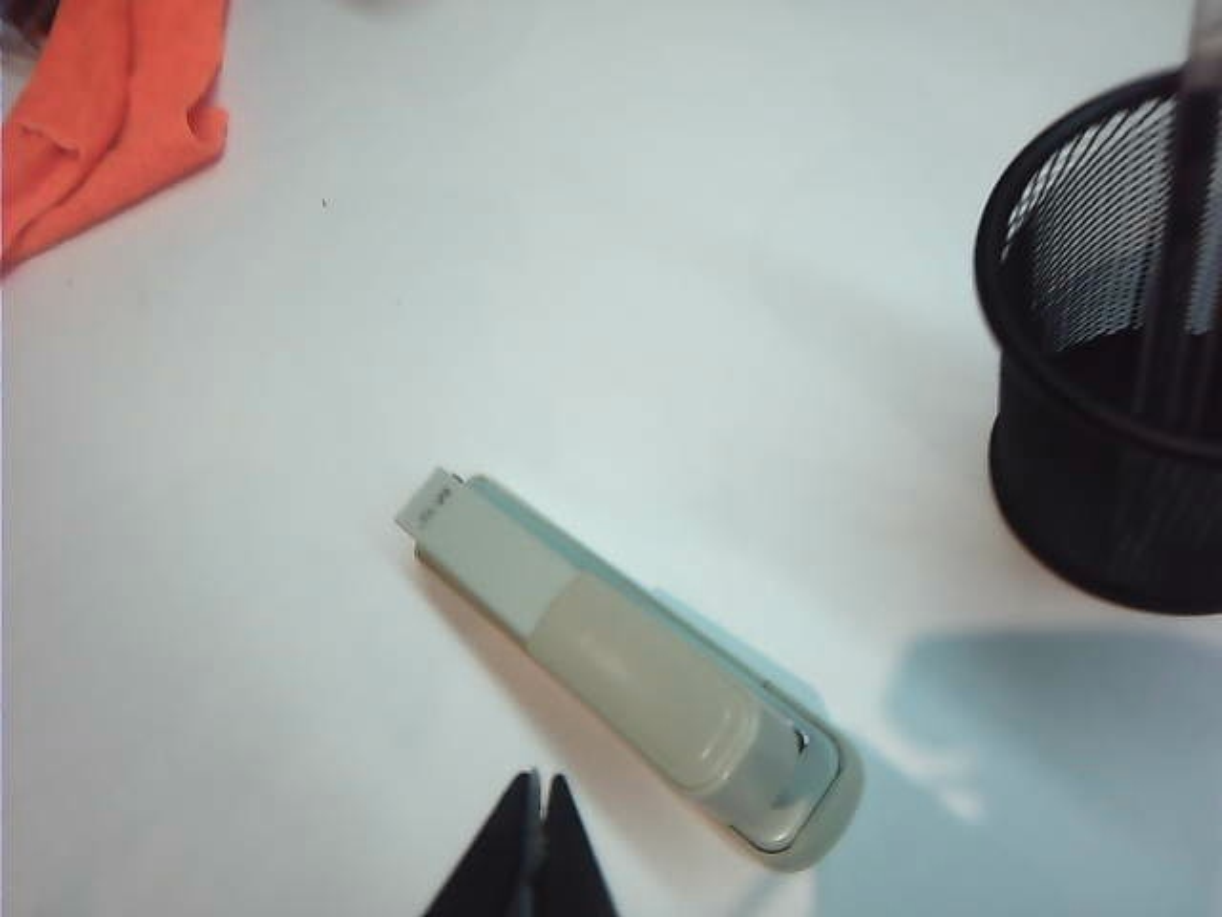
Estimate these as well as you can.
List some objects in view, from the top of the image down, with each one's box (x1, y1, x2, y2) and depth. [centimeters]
orange cloth: [0, 0, 227, 269]; 48.7 cm
black mesh pen holder: [976, 73, 1222, 613]; 19.2 cm

